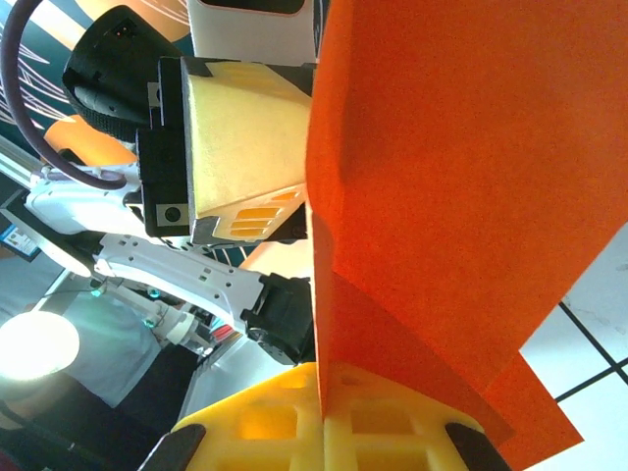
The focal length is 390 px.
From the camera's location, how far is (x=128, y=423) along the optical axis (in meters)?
1.170

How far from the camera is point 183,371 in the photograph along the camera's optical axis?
3.636 ft

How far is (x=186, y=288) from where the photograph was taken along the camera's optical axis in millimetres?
426

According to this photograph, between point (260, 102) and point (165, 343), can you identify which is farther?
point (165, 343)

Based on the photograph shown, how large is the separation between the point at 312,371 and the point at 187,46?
568mm

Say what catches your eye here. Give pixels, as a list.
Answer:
- paper (442, 177)

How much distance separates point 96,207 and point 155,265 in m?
0.116

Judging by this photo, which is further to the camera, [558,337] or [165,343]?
[165,343]

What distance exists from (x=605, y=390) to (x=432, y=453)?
27.5 cm

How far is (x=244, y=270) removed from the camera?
449 mm

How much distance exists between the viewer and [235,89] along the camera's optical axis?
0.088 meters

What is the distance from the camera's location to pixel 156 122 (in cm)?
15.3

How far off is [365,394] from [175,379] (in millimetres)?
1364

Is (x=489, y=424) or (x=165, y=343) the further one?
(x=165, y=343)

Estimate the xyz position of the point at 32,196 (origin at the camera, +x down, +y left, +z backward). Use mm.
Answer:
(-42, 272, -372)

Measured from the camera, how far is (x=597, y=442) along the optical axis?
0.243 metres

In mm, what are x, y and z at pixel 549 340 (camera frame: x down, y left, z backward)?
(80, -188, -307)

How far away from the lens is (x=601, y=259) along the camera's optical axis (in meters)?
0.311
